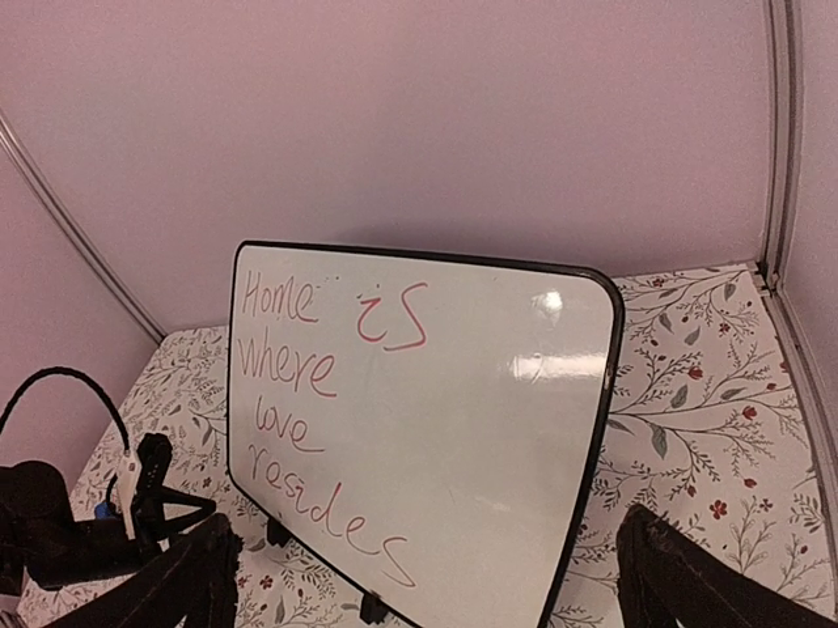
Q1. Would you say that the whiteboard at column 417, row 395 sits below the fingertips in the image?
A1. No

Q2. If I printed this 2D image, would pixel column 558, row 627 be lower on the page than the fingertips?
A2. Yes

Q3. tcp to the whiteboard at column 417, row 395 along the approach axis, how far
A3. 19.0 cm

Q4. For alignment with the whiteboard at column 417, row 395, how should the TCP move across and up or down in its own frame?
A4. Left by 0.4 cm, down by 9.5 cm

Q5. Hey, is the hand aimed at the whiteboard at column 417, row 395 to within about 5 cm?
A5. No

